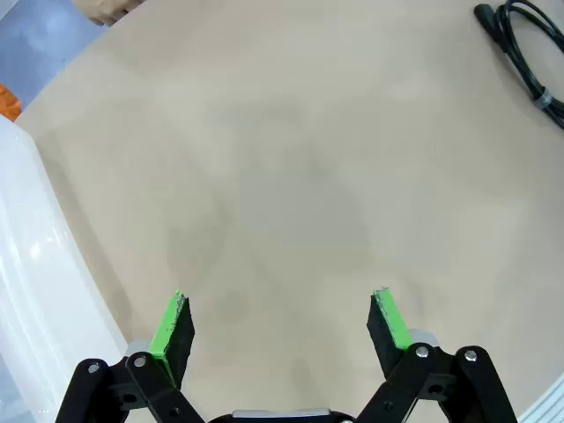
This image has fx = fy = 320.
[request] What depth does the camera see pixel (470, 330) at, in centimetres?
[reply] 22.2 centimetres
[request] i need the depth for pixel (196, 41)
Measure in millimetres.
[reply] 277 millimetres
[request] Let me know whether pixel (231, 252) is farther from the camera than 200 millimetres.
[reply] Yes
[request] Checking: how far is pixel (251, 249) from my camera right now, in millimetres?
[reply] 249 millimetres
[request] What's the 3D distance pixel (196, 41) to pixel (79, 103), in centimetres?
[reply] 14.7 centimetres
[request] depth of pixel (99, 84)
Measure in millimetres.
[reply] 287 millimetres
